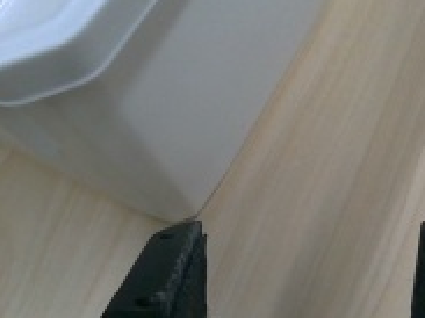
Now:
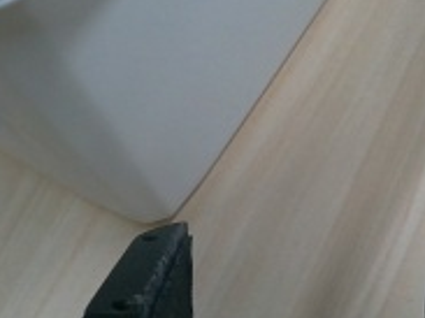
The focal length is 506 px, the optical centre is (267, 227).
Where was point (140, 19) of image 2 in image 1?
[174, 61]
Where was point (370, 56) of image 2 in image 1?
[366, 57]
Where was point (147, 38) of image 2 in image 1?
[179, 74]
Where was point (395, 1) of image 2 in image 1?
[388, 2]
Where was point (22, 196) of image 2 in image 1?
[59, 201]
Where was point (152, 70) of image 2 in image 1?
[182, 99]
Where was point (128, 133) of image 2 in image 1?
[164, 153]
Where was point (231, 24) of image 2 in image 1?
[244, 46]
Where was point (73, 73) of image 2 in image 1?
[125, 115]
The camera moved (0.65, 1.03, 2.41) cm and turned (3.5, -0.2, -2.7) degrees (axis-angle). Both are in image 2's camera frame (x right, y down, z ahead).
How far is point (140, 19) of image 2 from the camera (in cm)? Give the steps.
Match in image 1: (174, 61)
Lens distortion: small
Corrected for the turn = (174, 61) rotated by (-3.5, 0.2, 2.7) degrees = (185, 91)
Shift in y = 91 − 19 = 72 px
Pixels from centre = 91 − 227 = -136 px
Depth = (focal length × move down − pixels from centre × move ahead) / shift = (506 × 1.03 − (-136) × 2.41) / 72 = (521.18 − (-327.76)) / 72 = 848.94 / 72 = 11.8 cm
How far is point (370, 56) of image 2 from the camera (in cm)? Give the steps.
Match in image 1: (366, 57)
Lens distortion: small
Corrected for the turn = (366, 57) rotated by (-3.5, 0.2, 2.7) degrees = (373, 95)
Shift in y = 95 − 56 = 39 px
Pixels from centre = 95 − 227 = -132 px
Depth = (focal length × move down − pixels from centre × move ahead) / shift = (506 × 1.03 − (-132) × 2.41) / 39 = (521.18 − (-318.12)) / 39 = 839.3 / 39 = 21.5 cm
